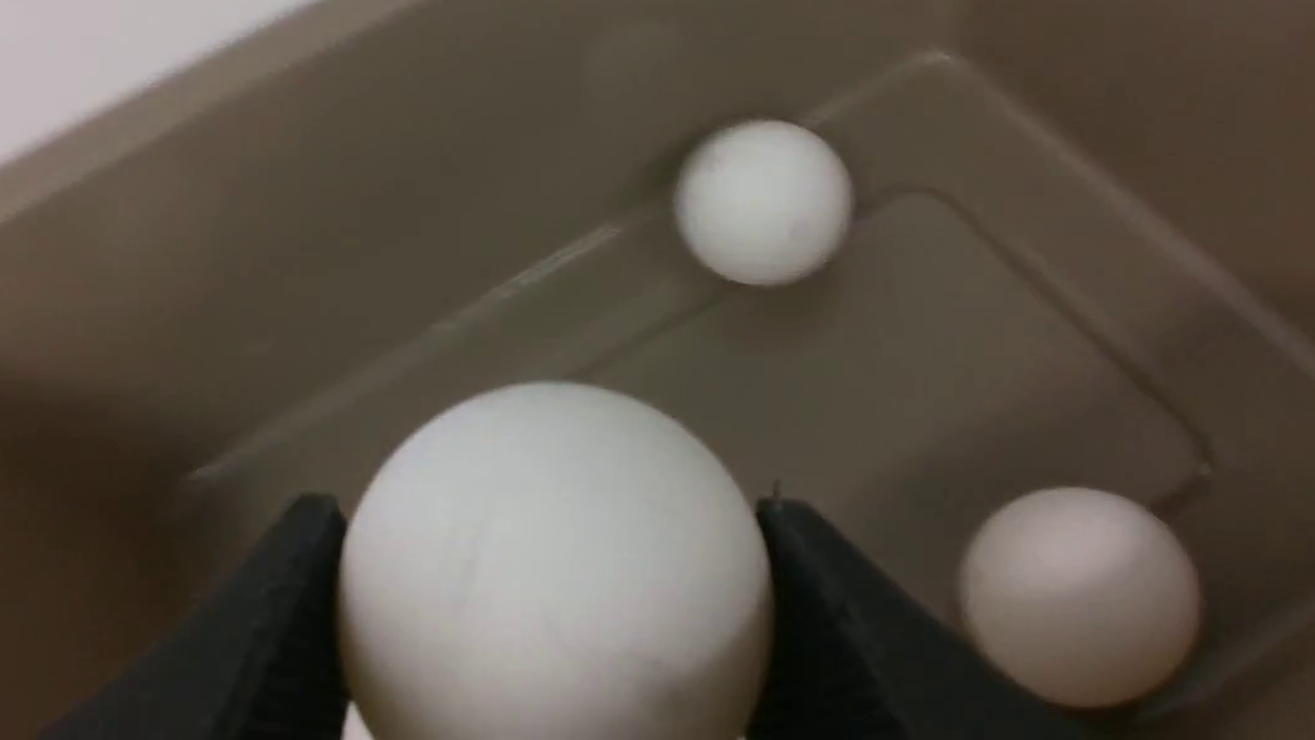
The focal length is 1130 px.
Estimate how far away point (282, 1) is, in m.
0.239
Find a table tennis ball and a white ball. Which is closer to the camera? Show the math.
Table tennis ball: pixel (764, 181), depth ≈ 27.2 cm
White ball: pixel (556, 603), depth ≈ 9.5 cm
Compare the depths: 9.5 < 27.2
Closer to the camera: white ball
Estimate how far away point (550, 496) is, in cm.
10.0
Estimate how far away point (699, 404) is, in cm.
28.2
